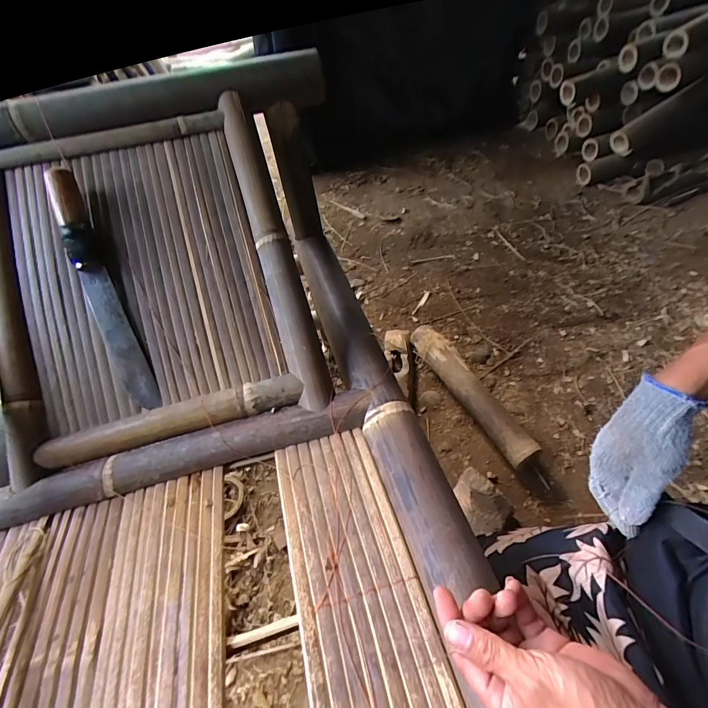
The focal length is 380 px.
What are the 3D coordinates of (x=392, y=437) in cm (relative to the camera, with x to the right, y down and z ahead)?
(4.6, 9.9, 45.2)

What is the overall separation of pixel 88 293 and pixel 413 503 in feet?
1.595

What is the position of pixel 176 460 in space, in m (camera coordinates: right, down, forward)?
(-0.215, 0.129, 0.465)

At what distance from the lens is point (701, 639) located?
307 millimetres

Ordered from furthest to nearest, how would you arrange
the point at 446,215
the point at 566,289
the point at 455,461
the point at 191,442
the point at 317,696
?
the point at 446,215 → the point at 566,289 → the point at 455,461 → the point at 191,442 → the point at 317,696

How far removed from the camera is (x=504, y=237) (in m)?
1.297

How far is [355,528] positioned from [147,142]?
1.970 ft

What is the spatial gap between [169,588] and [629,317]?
114.4cm

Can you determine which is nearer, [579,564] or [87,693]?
[87,693]

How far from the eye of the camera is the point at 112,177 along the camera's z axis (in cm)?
54.7

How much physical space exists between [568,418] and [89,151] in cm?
98.2

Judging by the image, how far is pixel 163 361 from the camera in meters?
0.505

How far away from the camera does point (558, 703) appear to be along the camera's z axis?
0.230m

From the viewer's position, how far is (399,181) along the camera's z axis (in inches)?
62.47

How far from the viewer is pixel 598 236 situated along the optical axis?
4.096 ft

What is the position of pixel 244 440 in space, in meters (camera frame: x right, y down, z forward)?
(-0.135, 0.107, 0.476)

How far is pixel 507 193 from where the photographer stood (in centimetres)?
148.8

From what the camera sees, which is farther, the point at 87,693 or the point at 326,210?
the point at 326,210

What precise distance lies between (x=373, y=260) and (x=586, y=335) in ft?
2.172

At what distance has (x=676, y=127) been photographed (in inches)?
50.94

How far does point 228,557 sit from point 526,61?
7.487ft

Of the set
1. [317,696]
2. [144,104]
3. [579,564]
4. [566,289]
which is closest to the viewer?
[317,696]

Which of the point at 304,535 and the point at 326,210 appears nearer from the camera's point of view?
the point at 304,535
